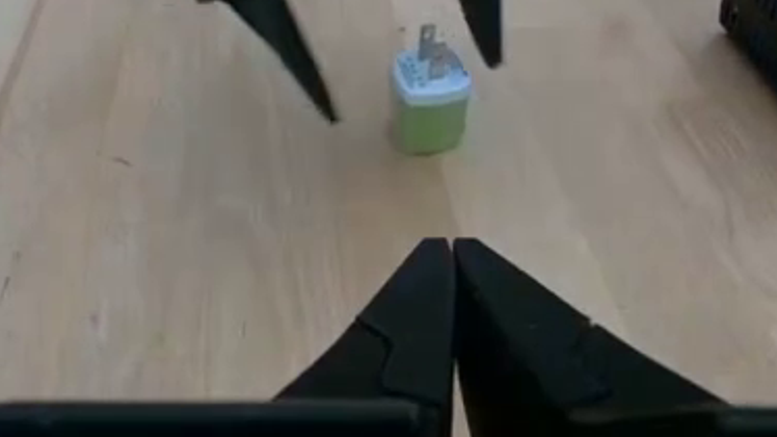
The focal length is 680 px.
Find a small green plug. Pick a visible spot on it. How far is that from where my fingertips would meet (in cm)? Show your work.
Where the fingertips would meet: at (447, 266), depth: about 10.9 cm
Small green plug: at (429, 107), depth: about 27.2 cm
Ahead = object depth - fingertip depth = 27.2 - 10.9 = 16.3 cm
Right of the fingertips: about 0.8 cm
Down from the fingertips: about -3.6 cm
Total distance = sqrt(ahead^2 + right^2 + down^2) = sqrt(16.3^2 + 0.8^2 + (-3.6)^2) = 16.7 cm
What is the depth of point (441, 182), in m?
0.280
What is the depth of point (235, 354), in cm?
22.3
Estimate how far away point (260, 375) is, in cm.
21.8
